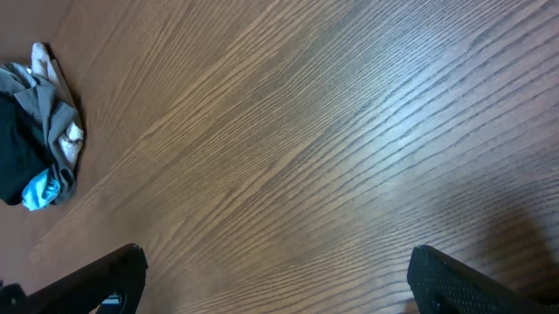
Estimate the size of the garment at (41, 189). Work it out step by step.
Actual size ≈ 8.6 cm
Edge pixels: (25, 206), (53, 178)
Size in pixels = sqrt((53 - 25)^2 + (206 - 178)^2) = 40 px
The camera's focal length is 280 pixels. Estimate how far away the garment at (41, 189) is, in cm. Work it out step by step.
Distance = focal length * actual size / size in pixels = 280 * 8.6 / 40 = 60.2 cm
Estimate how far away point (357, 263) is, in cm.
29.5
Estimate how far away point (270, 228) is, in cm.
35.3
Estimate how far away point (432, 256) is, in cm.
8.2
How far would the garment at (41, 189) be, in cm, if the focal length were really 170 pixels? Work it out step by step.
Distance = focal length * actual size / size in pixels = 170 * 8.6 / 40 = 36.5 cm
